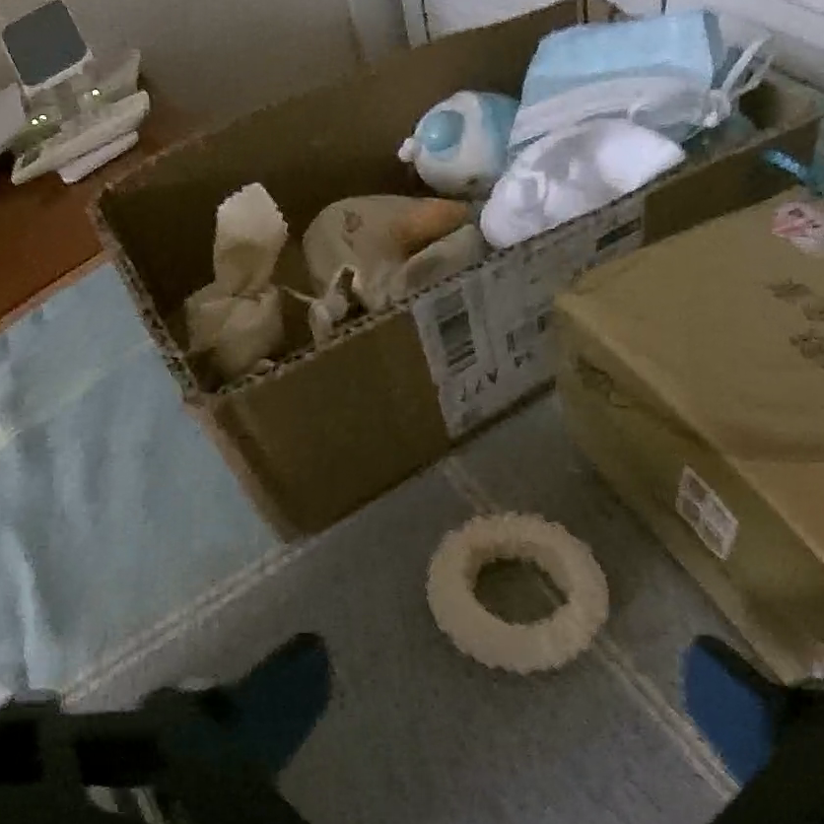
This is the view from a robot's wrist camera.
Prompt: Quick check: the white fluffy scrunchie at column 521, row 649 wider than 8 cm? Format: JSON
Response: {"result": false}

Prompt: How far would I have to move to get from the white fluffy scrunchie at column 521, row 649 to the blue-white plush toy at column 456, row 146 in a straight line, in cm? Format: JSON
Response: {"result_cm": 18.1}

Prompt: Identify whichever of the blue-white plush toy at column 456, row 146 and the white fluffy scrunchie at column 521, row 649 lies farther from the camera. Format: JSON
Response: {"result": "blue-white plush toy"}

